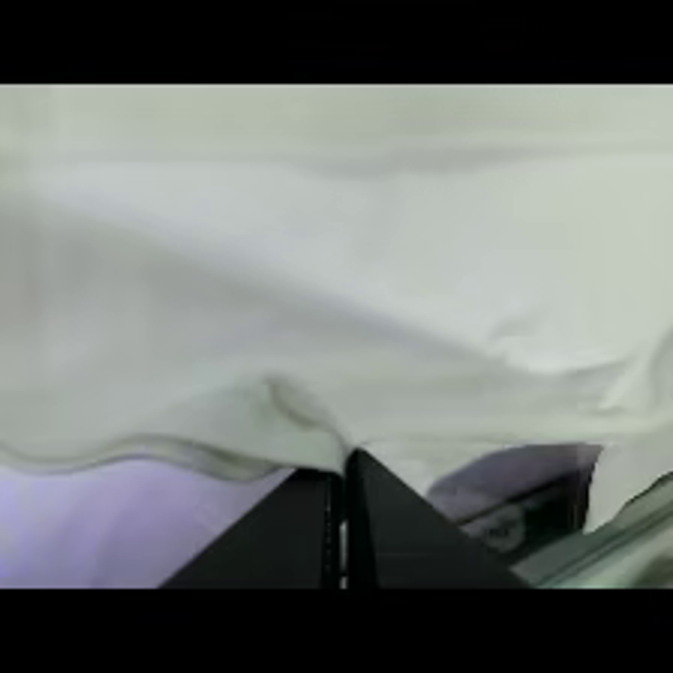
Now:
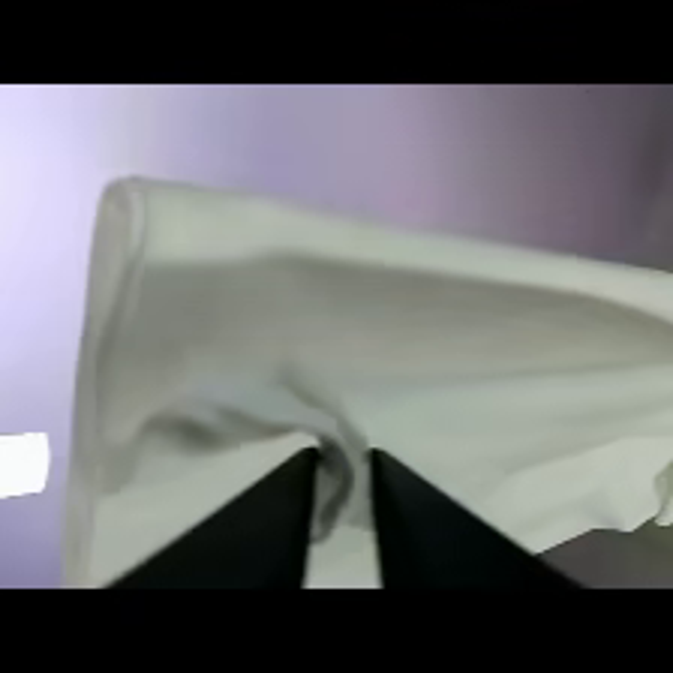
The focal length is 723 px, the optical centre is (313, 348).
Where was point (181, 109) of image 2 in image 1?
out of view
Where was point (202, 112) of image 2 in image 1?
out of view
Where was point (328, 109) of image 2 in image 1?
out of view
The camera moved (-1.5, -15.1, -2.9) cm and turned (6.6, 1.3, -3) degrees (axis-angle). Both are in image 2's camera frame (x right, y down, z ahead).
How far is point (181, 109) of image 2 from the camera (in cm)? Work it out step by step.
Same point in image 1: out of view, so can't triangulate
Estimated depth ≈ 18.0 cm
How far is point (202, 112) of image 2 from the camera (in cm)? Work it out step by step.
Same point in image 1: out of view, so can't triangulate
Estimated depth ≈ 18.5 cm
